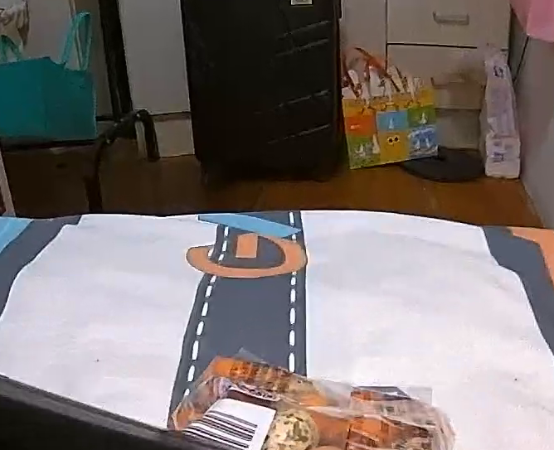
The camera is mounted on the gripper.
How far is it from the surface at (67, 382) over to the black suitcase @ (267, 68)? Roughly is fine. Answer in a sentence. The surface at (67, 382) and the black suitcase @ (267, 68) sit about 122 centimetres from each other.
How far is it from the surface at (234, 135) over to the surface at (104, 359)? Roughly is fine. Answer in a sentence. The surface at (234, 135) and the surface at (104, 359) sit about 124 centimetres from each other.
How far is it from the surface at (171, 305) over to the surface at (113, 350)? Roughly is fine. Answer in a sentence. The surface at (171, 305) and the surface at (113, 350) sit about 5 centimetres from each other.
